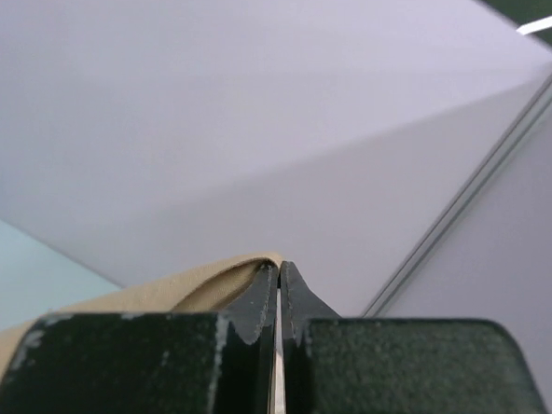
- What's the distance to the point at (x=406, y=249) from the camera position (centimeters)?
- That's 84.1 cm.
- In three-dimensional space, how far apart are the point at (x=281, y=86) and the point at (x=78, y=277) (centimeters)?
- Just about 57.0 cm.
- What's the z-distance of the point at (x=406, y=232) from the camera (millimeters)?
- About 820 mm.
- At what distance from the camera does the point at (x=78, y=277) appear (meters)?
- That's 0.758 m.
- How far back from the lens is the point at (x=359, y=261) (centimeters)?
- 87.7 cm from the camera.
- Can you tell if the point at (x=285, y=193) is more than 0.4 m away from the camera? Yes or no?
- yes
